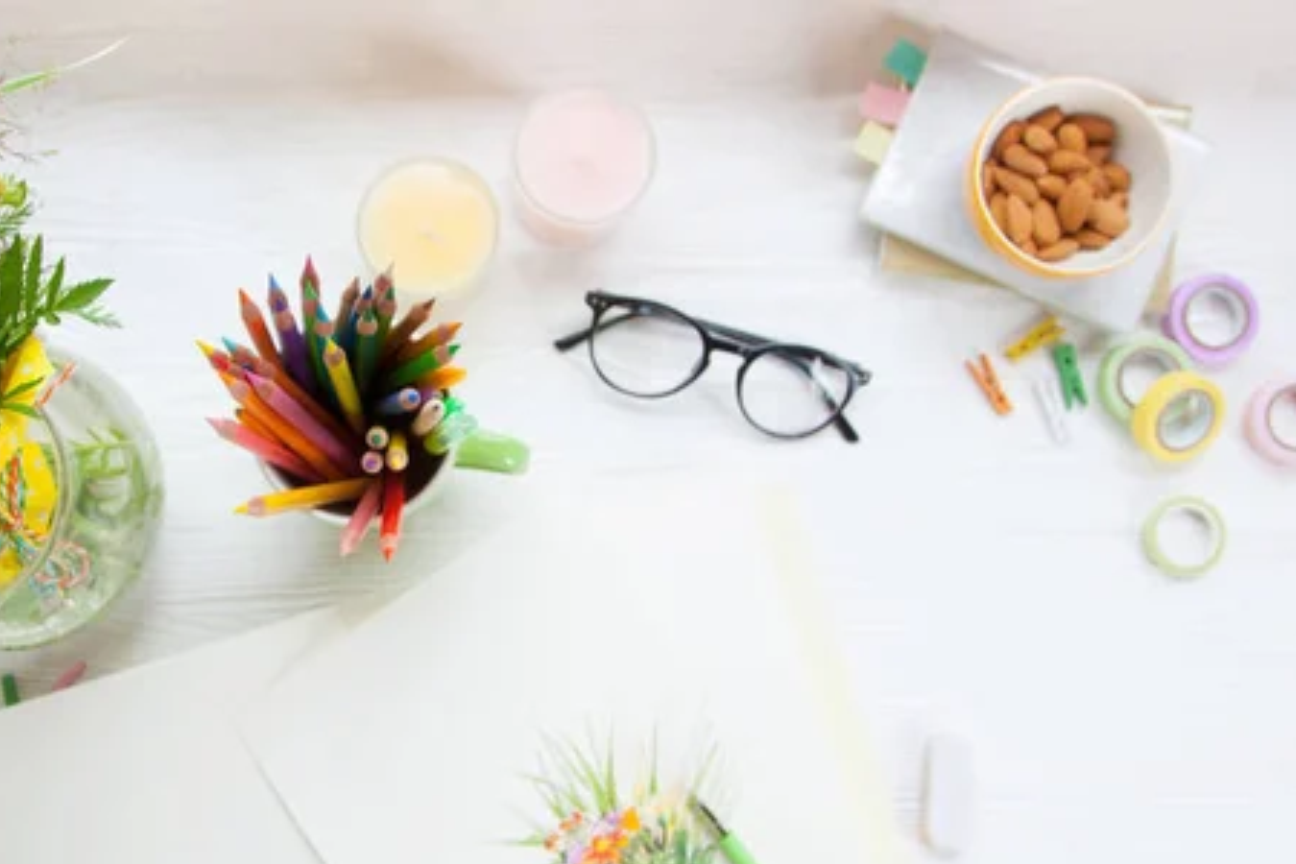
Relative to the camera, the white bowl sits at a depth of 883 mm.
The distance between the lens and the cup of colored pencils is 784 mm.
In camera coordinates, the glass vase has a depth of 798 mm.
